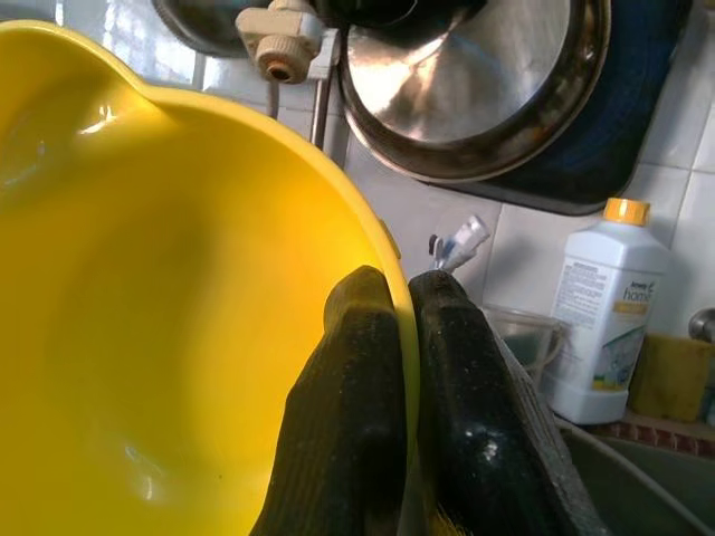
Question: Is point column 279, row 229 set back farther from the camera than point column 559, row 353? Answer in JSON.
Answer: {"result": false}

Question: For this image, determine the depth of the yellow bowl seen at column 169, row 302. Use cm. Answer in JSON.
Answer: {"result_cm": 13.5}

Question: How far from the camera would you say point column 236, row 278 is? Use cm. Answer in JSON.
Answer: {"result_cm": 13.1}

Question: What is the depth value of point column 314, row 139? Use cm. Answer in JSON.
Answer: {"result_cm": 51.7}

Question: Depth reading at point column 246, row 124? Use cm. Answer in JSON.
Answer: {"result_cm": 8.2}

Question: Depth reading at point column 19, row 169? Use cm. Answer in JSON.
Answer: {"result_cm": 11.5}

